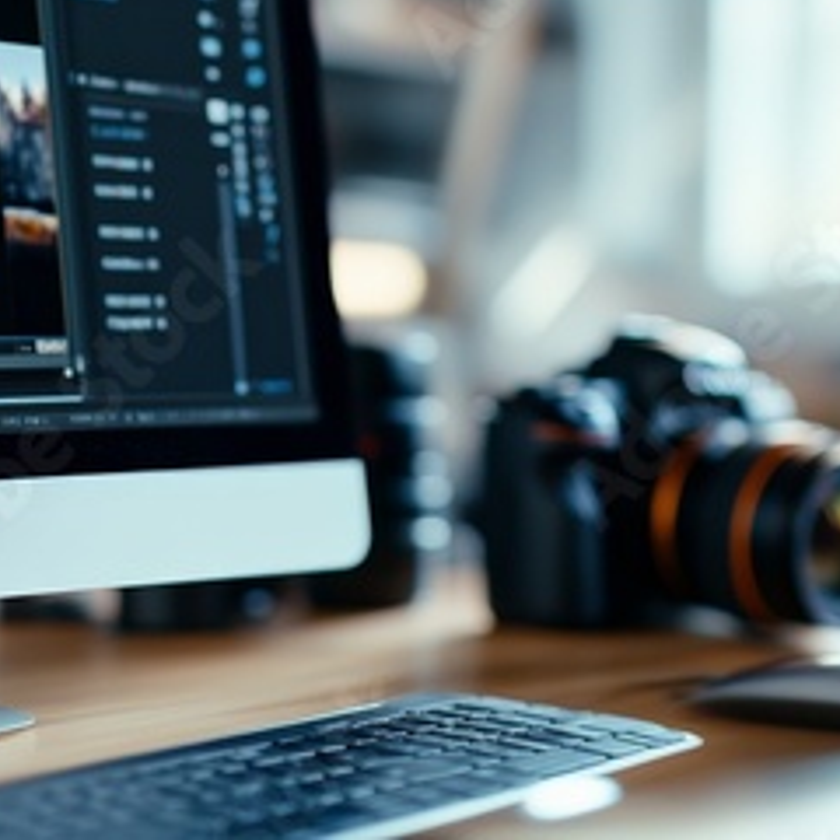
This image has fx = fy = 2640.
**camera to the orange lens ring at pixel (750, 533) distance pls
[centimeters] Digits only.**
114.8

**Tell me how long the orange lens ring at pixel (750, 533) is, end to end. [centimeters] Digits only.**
7.2

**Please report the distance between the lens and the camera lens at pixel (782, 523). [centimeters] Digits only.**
114.2

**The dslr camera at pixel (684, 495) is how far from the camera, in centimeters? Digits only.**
118.2

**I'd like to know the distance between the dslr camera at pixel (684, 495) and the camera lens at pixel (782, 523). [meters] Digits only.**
0.053

